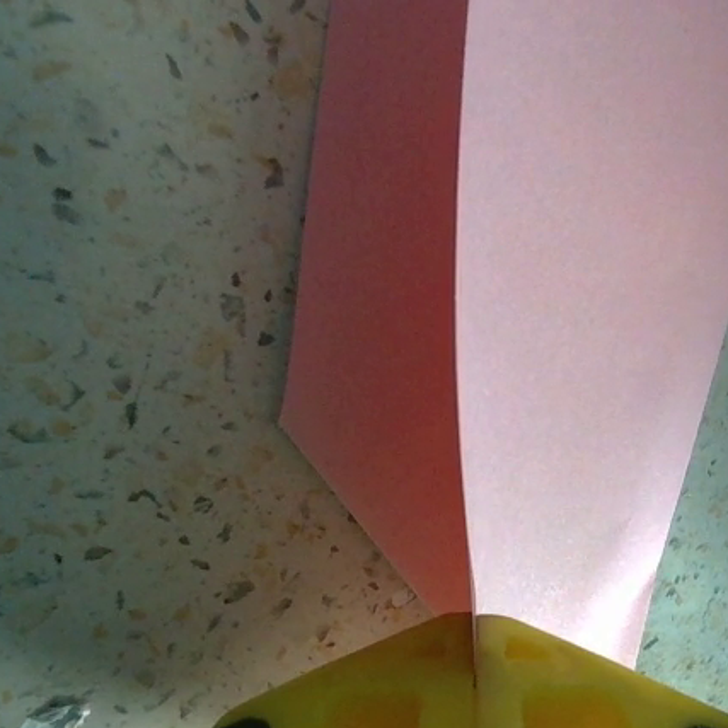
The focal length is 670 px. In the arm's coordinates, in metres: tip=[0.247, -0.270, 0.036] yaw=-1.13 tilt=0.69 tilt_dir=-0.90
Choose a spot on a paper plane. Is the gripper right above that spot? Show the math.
Paper plane: at (568, 290)
Where the gripper would land: (380, 572)
Offset right in the image ≈ 0.037 m
Offset up in the image ≈ 0.044 m
Image right, in the arm's axes = (cos(yaw), sin(yaw)) = (cos(-1.13), sin(-1.13)) = (0.427, -0.904)
Image up, in the arm's axes = (-sin(yaw), cos(yaw)) = (0.904, 0.427)
Move = offset right × image right + offset up × image up = 0.037 × (0.427, -0.904) + 0.044 × (0.904, 0.427) = (0.056, -0.015) m
Target = tip + move = (0.247, -0.270) + (0.056, -0.015) = (0.303, -0.285) m
Length of the move = √(0.056² + (-0.015)²) = 0.058 m
Lined up (within 0.02 m)? 0.058 ≥ 0.02, so no
